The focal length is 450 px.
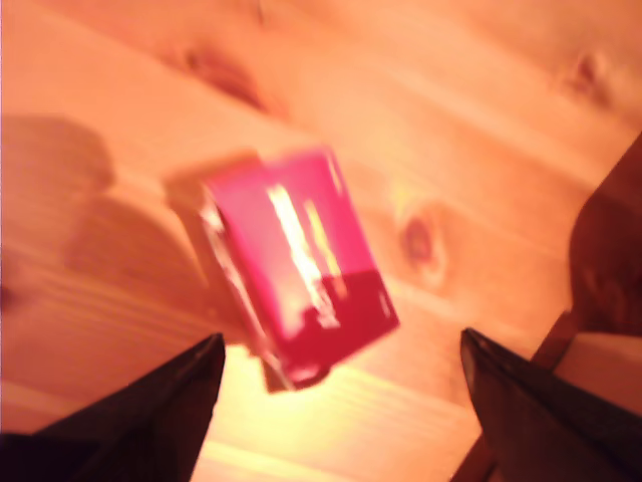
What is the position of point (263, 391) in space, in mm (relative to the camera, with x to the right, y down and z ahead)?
(-27, 64, 199)

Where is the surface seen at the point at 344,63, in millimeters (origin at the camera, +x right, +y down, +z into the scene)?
(10, -89, 223)

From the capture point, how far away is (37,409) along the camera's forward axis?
17.4 centimetres

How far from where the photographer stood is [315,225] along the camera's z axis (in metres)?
0.139

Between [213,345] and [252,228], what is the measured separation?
0.116 ft

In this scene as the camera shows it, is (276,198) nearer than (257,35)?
Yes

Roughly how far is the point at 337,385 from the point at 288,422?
0.027 m

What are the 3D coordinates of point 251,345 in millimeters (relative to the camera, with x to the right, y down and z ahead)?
(-32, 44, 199)

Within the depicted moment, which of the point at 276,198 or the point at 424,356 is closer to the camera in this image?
the point at 276,198

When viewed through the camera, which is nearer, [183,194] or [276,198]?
[276,198]

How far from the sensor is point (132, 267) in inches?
7.38

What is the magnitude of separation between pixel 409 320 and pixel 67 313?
150mm

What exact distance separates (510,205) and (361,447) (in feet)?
0.480

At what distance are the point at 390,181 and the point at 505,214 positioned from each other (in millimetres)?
68

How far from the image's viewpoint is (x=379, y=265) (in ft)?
0.722

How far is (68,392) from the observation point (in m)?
0.178

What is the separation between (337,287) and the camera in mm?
140

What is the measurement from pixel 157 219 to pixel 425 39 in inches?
6.42

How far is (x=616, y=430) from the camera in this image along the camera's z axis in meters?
0.074

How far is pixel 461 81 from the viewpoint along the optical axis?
24.2 cm

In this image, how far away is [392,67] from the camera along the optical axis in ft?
0.756
